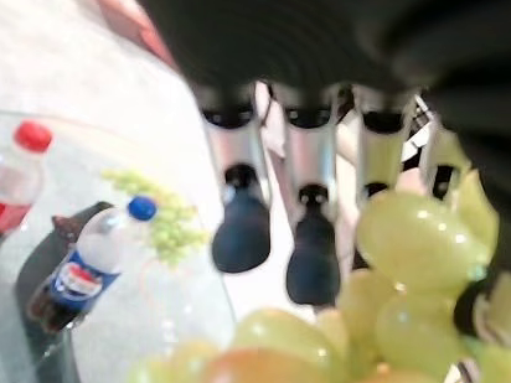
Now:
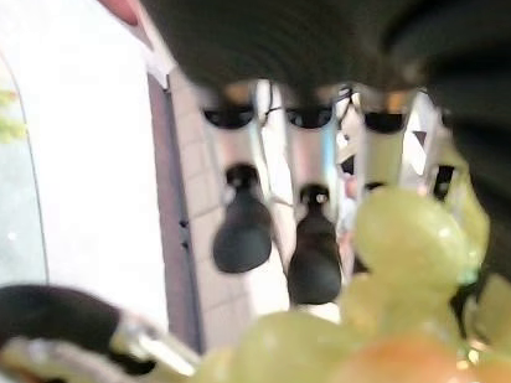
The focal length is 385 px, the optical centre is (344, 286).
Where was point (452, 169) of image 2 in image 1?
on the gripper
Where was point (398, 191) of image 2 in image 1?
moved
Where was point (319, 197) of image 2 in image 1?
on the gripper
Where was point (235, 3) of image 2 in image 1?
on the gripper
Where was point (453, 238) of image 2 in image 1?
moved
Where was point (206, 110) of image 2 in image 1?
on the gripper
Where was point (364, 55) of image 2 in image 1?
on the gripper
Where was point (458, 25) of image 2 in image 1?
on the gripper
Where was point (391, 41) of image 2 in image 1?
on the gripper
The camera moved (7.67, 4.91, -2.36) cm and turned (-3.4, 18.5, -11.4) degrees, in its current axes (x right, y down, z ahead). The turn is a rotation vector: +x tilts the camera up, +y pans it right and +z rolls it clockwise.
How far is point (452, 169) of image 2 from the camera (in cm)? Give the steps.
In image 1: it moves with the camera, so can't triangulate
Estimated depth ≈ 11.1 cm
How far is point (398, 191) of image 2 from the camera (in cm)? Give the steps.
In image 1: it moved, so can't triangulate
Estimated depth ≈ 10.7 cm
